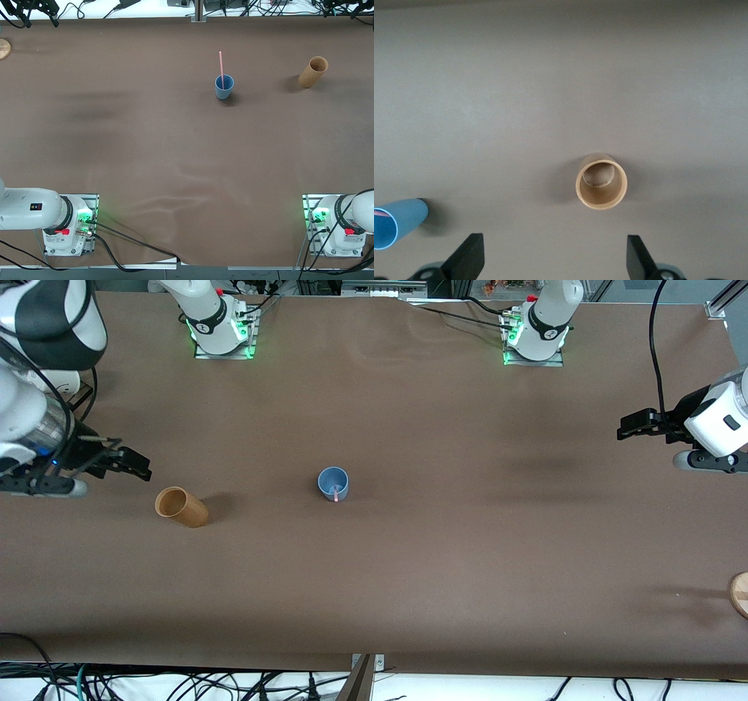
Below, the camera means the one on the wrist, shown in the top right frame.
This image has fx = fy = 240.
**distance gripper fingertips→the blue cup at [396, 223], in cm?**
approximately 41.7 centimeters

